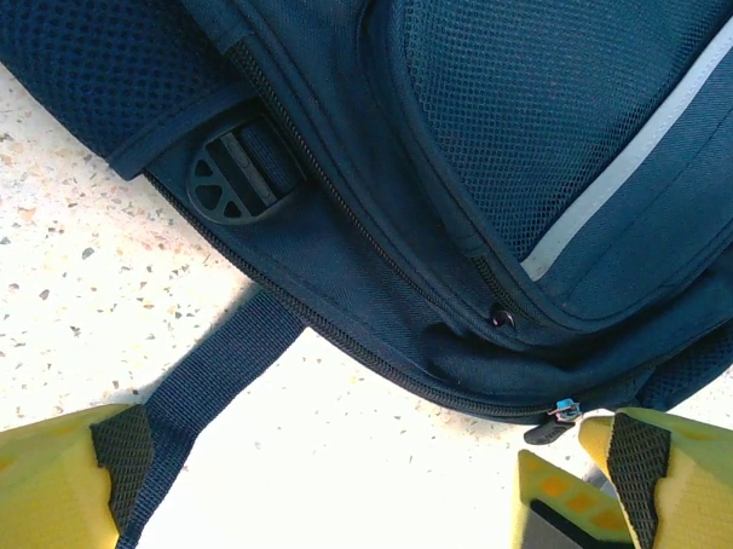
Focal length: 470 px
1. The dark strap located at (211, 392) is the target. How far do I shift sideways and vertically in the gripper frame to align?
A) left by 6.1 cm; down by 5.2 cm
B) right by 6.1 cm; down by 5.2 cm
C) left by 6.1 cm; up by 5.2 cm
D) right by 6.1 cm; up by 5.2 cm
A)
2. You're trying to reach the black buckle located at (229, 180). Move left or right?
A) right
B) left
B)
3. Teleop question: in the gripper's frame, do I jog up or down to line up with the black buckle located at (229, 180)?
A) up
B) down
A)
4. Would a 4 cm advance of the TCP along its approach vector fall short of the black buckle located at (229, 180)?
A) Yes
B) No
A)
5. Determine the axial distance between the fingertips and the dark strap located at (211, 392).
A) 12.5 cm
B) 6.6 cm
B)
